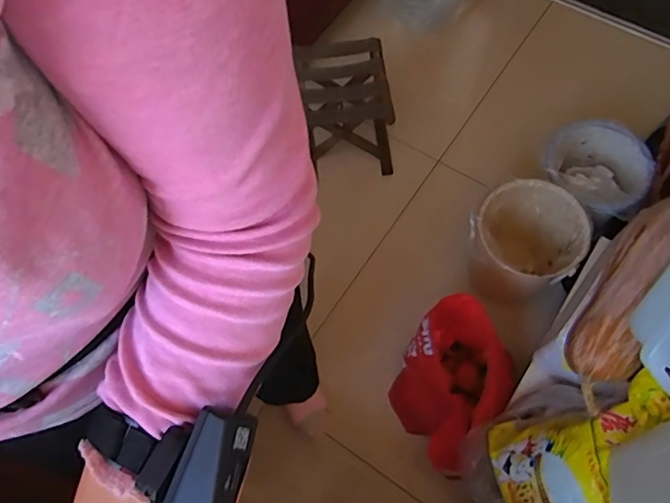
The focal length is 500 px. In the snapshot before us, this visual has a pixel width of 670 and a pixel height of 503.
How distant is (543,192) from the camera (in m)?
1.093

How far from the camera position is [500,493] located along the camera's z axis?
2.682 ft

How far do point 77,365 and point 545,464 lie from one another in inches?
26.45

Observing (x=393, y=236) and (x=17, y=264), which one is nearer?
(x=17, y=264)

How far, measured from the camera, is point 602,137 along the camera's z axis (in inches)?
45.15

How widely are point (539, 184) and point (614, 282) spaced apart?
1.285 ft

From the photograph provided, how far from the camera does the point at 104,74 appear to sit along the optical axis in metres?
0.171

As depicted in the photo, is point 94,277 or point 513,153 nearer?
point 94,277

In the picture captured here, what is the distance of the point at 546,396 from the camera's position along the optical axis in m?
0.916

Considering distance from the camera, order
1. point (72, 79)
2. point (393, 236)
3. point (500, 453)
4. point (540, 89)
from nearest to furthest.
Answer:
1. point (72, 79)
2. point (500, 453)
3. point (393, 236)
4. point (540, 89)

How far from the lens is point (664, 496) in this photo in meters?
0.493

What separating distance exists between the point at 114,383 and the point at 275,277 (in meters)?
0.111

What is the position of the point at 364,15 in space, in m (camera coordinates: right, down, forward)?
(0.100, -0.780, 1.657)

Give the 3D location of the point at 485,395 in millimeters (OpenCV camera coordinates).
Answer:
(301, 285, 971)

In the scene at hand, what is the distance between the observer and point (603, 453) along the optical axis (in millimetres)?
670

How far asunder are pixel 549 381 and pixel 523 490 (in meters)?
0.258

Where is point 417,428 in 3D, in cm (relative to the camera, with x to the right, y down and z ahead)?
(19.2, 41.0, 113.9)

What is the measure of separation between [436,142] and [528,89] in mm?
357

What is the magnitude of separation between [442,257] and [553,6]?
939 millimetres

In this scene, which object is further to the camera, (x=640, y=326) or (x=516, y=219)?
(x=516, y=219)

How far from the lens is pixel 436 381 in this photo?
998 millimetres

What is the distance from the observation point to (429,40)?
5.671 ft

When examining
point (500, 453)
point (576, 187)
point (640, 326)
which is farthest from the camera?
point (576, 187)
